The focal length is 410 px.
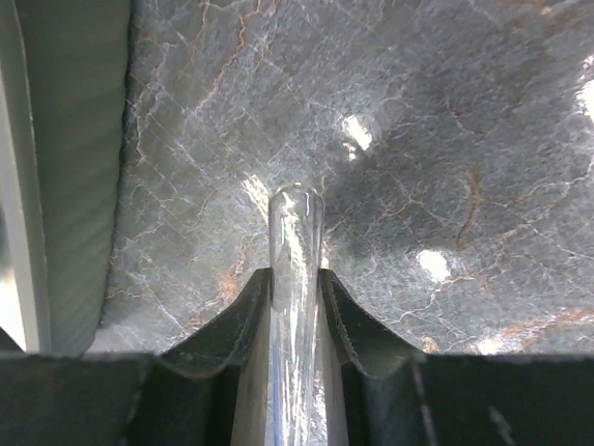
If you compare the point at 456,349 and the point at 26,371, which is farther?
the point at 456,349

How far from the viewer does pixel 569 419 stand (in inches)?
1.17

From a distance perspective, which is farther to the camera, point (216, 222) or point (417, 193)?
point (216, 222)

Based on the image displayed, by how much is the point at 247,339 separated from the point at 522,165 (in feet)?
0.289

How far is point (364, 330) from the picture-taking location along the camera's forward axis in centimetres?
8.6

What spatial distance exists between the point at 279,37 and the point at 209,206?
8.0 cm

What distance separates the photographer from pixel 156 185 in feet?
0.610

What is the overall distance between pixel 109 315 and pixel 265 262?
0.157 m

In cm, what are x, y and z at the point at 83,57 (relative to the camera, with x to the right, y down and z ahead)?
(-6.2, -4.8, 11.7)

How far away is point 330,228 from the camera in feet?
0.503

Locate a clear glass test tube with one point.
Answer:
[295,231]

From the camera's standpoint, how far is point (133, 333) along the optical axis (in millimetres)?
275

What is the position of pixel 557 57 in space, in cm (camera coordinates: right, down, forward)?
(6.3, -4.0, 9.6)

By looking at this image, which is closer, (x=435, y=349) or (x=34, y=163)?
(x=34, y=163)

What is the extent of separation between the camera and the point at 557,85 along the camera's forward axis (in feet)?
0.323

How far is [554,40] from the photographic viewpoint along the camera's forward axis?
0.094 meters

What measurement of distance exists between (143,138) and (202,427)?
152 millimetres

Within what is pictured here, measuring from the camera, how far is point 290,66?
0.418 feet
